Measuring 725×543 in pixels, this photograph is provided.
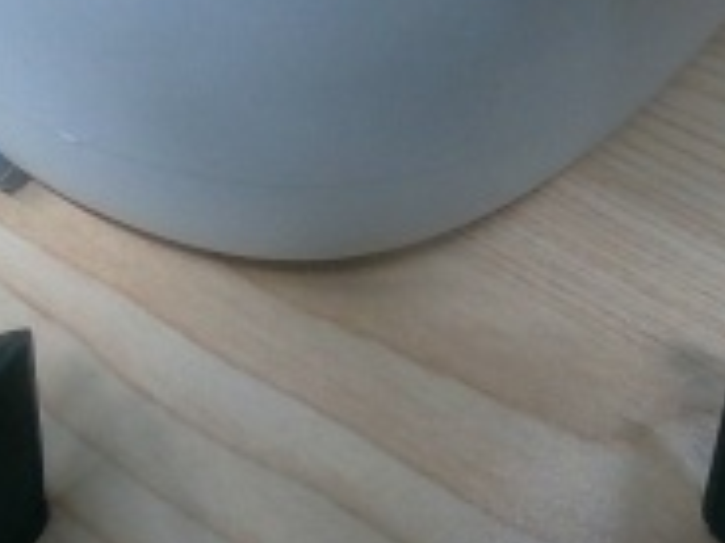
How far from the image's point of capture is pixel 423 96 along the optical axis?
88 mm

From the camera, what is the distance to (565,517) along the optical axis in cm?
10.1

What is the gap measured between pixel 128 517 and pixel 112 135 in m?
0.044

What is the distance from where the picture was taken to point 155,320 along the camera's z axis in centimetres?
11.2

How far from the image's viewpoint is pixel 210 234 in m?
0.107

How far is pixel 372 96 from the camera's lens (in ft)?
0.283

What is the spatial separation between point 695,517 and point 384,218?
51mm

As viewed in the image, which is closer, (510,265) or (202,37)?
(202,37)

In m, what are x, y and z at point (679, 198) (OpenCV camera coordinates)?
(0.045, -0.010, 0.128)

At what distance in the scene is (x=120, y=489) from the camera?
0.099 m

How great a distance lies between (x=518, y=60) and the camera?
90 mm

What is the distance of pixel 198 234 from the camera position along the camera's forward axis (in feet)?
0.353

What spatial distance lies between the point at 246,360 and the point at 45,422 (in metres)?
0.027

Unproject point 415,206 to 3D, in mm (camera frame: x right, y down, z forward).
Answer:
(6, -8, 105)

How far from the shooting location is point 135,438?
4.06 inches

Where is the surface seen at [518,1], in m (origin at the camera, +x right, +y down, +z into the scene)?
(0.014, -0.025, 0.083)

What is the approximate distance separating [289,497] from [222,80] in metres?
0.049

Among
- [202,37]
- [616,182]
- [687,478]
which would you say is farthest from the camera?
[616,182]

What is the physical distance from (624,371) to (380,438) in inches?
1.30

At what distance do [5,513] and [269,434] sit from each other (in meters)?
0.035

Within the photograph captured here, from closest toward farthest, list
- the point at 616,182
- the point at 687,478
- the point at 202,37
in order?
the point at 202,37, the point at 687,478, the point at 616,182

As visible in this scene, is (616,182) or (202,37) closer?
(202,37)

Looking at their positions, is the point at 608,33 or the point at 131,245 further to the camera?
the point at 131,245
